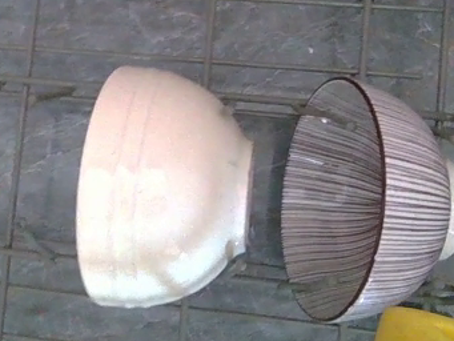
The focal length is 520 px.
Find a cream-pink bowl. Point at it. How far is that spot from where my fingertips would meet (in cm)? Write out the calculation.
Where the fingertips would meet: pixel (157, 334), depth ~ 9.3 cm
Cream-pink bowl: pixel (157, 203), depth ~ 20.0 cm
Ahead = object depth - fingertip depth = 20.0 - 9.3 = 10.7 cm
Right of the fingertips ~ 0.0 cm
Down from the fingertips ~ -1.0 cm
Total distance = sqrt(ahead**2 + right**2 + down**2) = sqrt(10.7**2 + 0.0**2 + (-1.0)**2) = 10.7 cm
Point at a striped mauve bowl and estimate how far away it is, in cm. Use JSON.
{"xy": [350, 215], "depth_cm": 27.7}
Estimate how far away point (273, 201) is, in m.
0.33
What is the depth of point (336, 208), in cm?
28.1
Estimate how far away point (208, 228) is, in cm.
20.7
